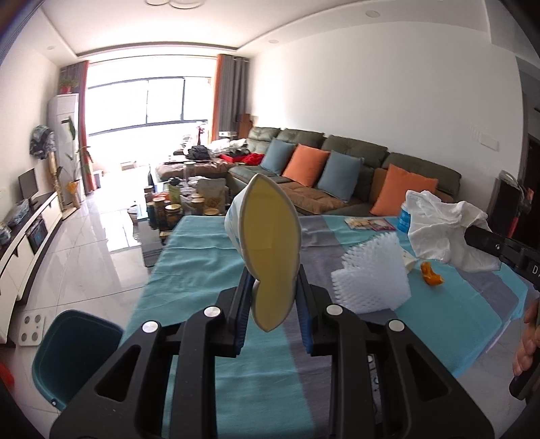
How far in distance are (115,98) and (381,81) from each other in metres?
5.12

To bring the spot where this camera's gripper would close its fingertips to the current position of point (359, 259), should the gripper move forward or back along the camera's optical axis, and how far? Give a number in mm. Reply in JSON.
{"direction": "forward", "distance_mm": 154}

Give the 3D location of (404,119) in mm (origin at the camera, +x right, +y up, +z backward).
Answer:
(1192, 890, -1433)

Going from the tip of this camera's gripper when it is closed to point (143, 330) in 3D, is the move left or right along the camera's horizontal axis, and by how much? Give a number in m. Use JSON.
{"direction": "left", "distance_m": 0.048}

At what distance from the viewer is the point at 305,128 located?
250.8cm

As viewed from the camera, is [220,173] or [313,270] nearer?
[313,270]

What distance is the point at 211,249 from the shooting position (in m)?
0.37

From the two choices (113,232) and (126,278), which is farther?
(113,232)

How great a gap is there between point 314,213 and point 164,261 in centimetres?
122.1

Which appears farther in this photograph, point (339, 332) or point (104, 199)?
point (104, 199)

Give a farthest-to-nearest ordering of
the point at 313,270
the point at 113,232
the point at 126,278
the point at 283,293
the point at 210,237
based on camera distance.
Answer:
the point at 113,232
the point at 126,278
the point at 210,237
the point at 313,270
the point at 283,293

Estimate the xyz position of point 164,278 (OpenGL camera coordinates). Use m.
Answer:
(-0.167, -0.093, -0.281)

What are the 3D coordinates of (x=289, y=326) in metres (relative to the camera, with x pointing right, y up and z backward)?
(0.022, -0.136, -0.236)

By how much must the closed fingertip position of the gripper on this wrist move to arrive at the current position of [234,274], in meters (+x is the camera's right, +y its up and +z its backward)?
(-0.059, -0.053, -0.185)

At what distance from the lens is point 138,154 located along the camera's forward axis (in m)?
3.99

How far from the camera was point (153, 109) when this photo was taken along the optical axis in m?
3.85

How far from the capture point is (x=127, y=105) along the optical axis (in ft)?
11.12

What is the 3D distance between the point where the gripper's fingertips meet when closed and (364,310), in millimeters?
203

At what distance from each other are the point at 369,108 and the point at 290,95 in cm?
132.5

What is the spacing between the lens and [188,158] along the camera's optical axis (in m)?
2.79

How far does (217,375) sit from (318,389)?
0.10 m

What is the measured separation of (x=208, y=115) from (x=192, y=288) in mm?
3933

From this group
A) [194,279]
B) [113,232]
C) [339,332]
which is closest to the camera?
[339,332]

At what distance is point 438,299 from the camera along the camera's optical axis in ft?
0.86

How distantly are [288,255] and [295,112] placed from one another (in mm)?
2922

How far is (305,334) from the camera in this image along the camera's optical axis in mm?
74

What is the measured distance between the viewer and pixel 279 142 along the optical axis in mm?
2363
